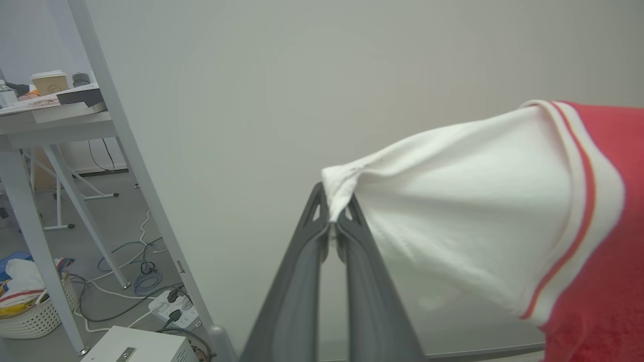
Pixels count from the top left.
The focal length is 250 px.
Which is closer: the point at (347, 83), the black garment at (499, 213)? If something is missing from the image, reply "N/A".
N/A
